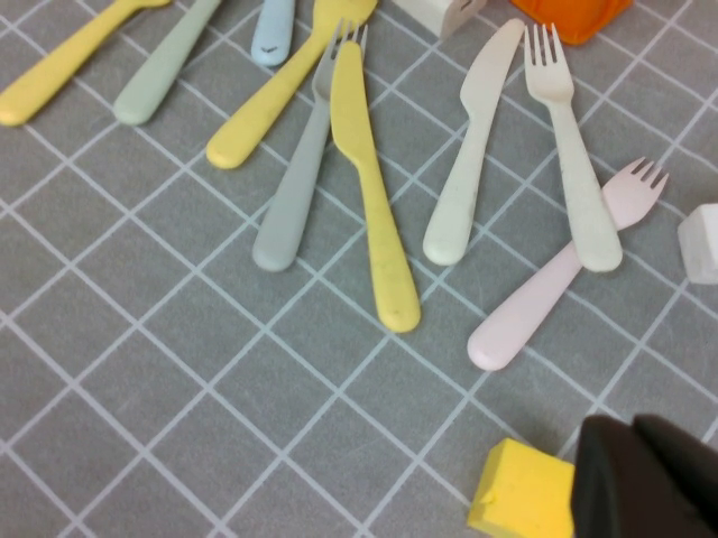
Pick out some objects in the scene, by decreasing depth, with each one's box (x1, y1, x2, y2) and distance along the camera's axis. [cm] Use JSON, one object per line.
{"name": "yellow spoon", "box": [0, 0, 172, 127], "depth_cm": 36.9}
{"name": "yellow spoon", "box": [206, 0, 378, 169], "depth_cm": 36.1}
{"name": "white fork", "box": [468, 159, 669, 371], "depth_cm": 35.5}
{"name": "white knife", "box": [423, 19, 525, 266], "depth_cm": 34.3}
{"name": "white fork", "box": [524, 25, 623, 272], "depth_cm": 34.1}
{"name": "white fork", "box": [252, 21, 355, 272], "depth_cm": 34.0}
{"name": "white block", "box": [679, 204, 718, 285], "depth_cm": 33.9}
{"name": "yellow spoon", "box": [330, 43, 421, 333], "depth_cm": 32.9}
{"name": "yellow block", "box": [467, 438, 574, 538], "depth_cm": 27.2}

